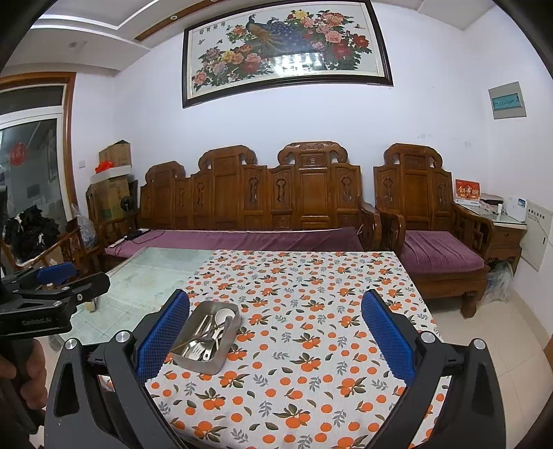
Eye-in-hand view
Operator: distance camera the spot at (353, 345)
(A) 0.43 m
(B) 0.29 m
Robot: A
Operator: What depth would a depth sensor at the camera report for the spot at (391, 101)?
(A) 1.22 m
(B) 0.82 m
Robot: A
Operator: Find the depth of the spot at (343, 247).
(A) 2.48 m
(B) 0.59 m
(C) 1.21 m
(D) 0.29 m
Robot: C
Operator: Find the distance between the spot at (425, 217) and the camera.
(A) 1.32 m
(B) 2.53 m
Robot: A
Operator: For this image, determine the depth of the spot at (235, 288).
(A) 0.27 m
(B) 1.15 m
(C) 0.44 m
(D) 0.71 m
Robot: D
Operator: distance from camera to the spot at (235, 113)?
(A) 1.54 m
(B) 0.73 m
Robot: A
